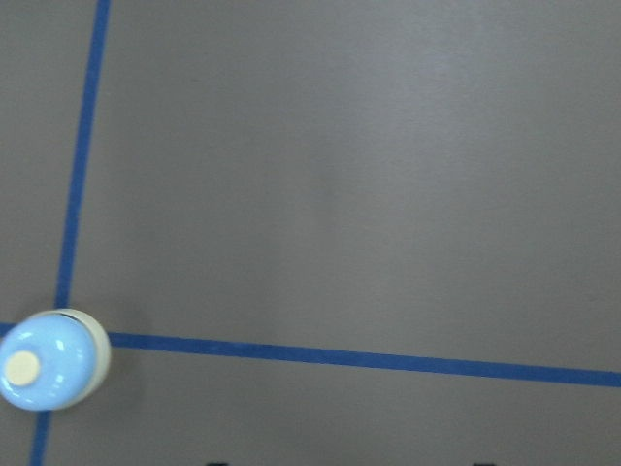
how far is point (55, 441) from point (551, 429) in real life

I get 33.0 cm.

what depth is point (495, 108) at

The depth is 31.4 cm.

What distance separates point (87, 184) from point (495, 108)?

Around 29.0 cm, point to point.

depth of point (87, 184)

Depth: 31.3 cm.

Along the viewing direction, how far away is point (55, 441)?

I'd estimate 29.7 cm.

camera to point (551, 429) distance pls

29.6 cm.

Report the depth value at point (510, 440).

I'd say 29.6 cm.

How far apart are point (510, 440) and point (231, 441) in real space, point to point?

About 18.5 cm, straight-line.

